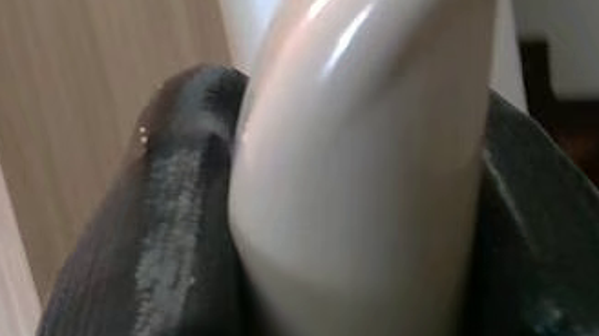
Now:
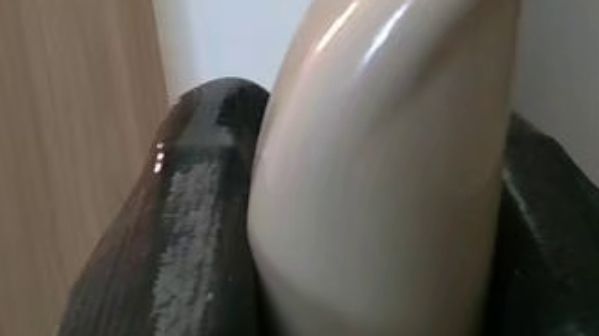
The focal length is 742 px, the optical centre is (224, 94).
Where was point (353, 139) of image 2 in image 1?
moved
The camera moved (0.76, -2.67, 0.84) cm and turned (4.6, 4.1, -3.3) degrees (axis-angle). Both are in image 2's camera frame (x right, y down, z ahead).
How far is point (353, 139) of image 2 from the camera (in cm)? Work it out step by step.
Same point in image 1: it moved, so can't triangulate
Depth by eye ≈ 5.5 cm
